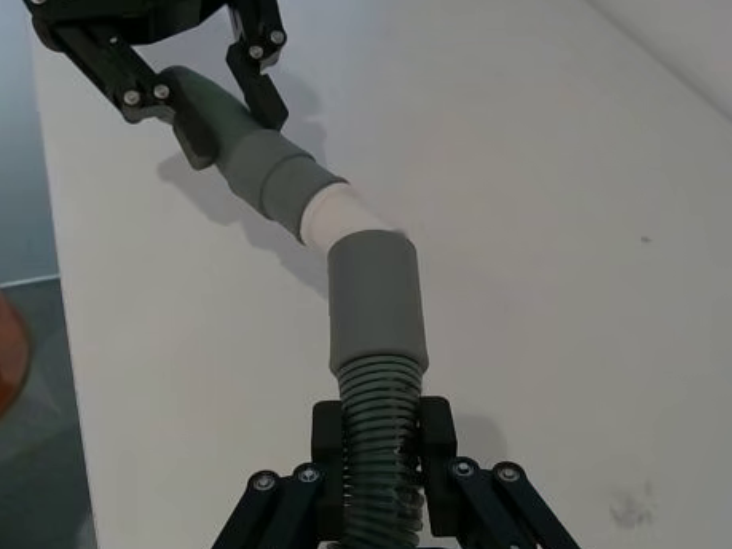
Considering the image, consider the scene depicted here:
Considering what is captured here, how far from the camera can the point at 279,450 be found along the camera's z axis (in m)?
0.266

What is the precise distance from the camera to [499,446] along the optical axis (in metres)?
0.280

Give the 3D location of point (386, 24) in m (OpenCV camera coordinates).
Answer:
(0.015, -0.187, 0.472)

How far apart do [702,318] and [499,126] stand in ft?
0.558

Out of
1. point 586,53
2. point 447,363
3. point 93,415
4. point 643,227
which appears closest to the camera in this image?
point 93,415

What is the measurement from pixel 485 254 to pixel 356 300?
188 millimetres

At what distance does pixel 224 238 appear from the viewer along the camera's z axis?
1.113 feet

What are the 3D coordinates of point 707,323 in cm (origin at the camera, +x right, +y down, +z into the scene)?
(18.0, 2.6, 33.1)

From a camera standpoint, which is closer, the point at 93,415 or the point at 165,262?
the point at 93,415

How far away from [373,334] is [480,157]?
25.2 centimetres

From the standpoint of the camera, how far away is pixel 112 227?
0.339 metres

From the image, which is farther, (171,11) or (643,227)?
(643,227)

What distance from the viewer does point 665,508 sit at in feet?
0.885

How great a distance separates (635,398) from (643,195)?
0.141 meters

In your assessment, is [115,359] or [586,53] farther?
[586,53]

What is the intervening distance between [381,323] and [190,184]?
229mm

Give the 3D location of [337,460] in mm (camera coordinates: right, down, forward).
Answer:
(-7, 46, 154)

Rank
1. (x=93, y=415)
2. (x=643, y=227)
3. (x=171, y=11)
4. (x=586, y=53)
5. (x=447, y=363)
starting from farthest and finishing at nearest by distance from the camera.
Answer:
(x=586, y=53)
(x=643, y=227)
(x=447, y=363)
(x=93, y=415)
(x=171, y=11)

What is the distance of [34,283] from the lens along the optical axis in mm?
1336

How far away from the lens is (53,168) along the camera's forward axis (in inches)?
14.35

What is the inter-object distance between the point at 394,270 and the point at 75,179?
10.20 inches

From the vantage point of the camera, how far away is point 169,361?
290mm

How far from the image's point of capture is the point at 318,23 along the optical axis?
0.469 m
